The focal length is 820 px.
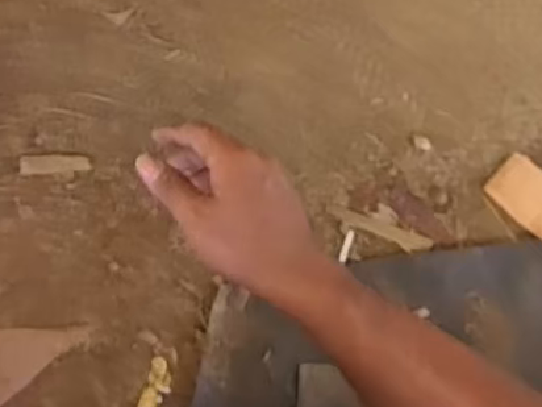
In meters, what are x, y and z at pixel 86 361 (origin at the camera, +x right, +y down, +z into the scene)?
(-0.179, 0.153, 0.786)

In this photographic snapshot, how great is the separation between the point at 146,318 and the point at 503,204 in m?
0.352

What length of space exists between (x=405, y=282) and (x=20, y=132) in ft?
1.308

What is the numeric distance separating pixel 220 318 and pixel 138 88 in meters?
0.235

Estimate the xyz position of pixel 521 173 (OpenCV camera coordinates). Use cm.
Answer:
(23.0, -2.9, 77.9)

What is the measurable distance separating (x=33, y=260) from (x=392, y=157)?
0.361 metres

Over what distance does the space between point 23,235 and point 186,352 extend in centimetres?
19.6

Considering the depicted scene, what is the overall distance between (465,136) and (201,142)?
0.330 meters

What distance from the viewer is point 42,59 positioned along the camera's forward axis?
2.566ft

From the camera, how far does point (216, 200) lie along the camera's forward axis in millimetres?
530

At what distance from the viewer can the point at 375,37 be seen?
2.570 ft

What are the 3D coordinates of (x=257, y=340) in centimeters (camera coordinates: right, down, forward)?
(-1.4, 13.1, 79.1)

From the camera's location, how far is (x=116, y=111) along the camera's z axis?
0.786 metres

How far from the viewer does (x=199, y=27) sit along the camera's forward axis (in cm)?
78.1

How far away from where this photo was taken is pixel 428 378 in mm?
476

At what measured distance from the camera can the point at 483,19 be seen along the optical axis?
78.6cm

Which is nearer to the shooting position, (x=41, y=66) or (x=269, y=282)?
(x=269, y=282)

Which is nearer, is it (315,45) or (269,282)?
(269,282)

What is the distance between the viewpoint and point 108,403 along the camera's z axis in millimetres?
782

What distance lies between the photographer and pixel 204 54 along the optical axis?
78.0 centimetres

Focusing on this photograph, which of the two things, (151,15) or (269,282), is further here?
(151,15)
